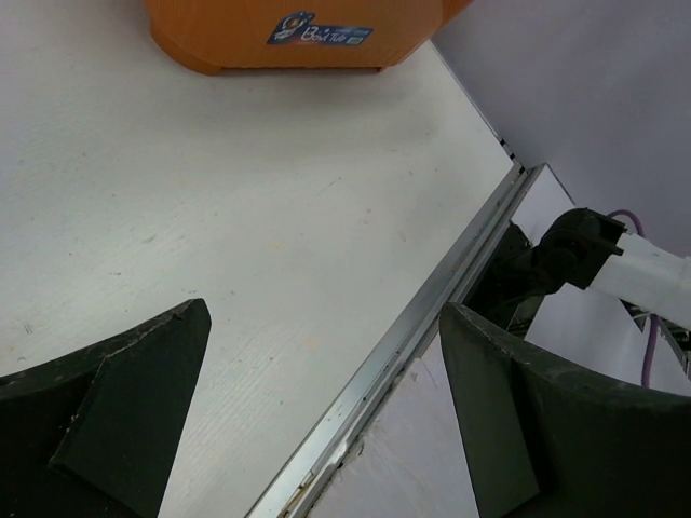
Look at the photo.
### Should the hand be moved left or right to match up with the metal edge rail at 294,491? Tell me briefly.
To reach the metal edge rail at 294,491, the hand has to go left.

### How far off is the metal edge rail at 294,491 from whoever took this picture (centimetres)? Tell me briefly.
From the viewpoint of this photo, the metal edge rail at 294,491 is 34.3 centimetres away.

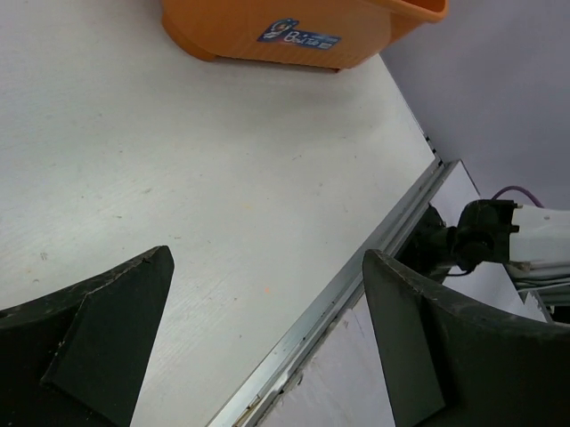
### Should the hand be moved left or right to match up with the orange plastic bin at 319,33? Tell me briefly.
To reach the orange plastic bin at 319,33, the hand has to go right.

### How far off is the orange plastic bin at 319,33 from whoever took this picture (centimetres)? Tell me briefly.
From the viewpoint of this photo, the orange plastic bin at 319,33 is 41.4 centimetres away.

